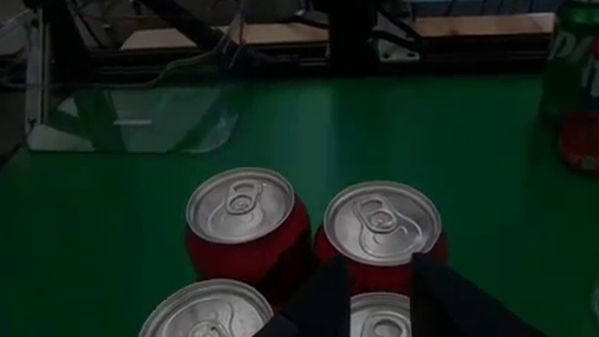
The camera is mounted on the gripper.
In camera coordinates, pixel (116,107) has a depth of 56.6 cm.
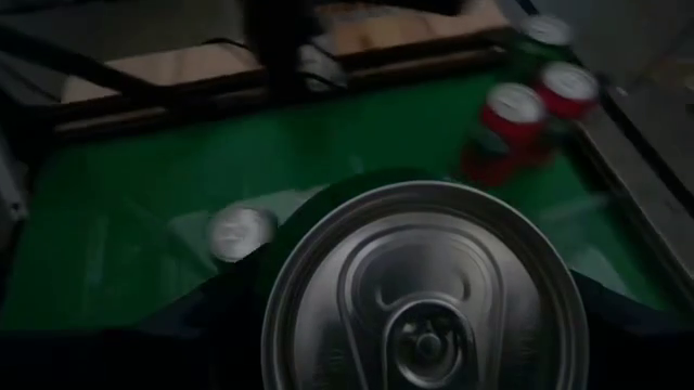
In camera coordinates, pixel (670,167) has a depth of 48.1 cm.
